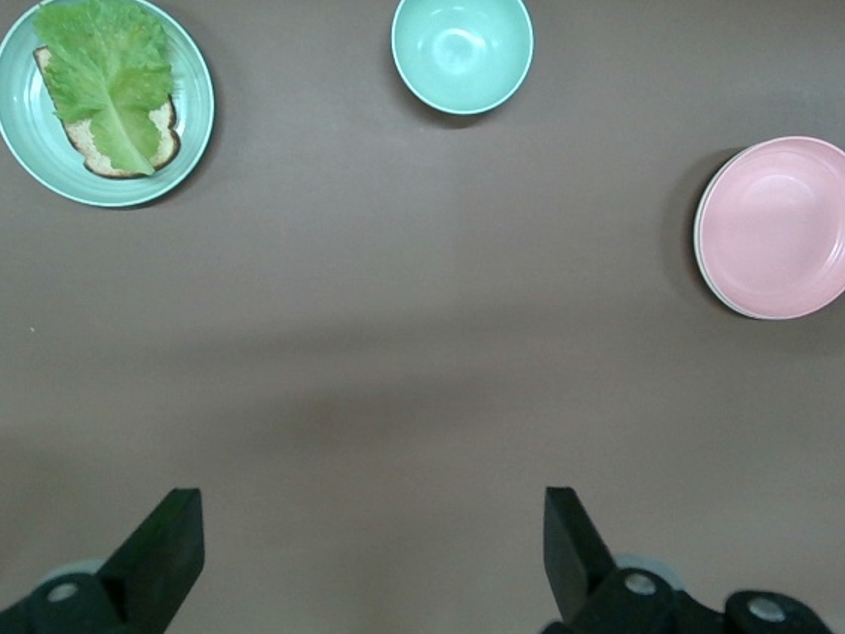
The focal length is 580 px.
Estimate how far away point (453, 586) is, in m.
0.665
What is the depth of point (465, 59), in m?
0.583
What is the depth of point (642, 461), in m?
0.667
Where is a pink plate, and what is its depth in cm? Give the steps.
Location: (784, 228)
Edge pixels: (784, 138), (784, 319)
Size in the image = 319 − 138 = 181 px
Real size ≈ 19.7 cm
Distance = focal length × real size / size in the image = 580 × 19.7 / 181 = 63.1 cm
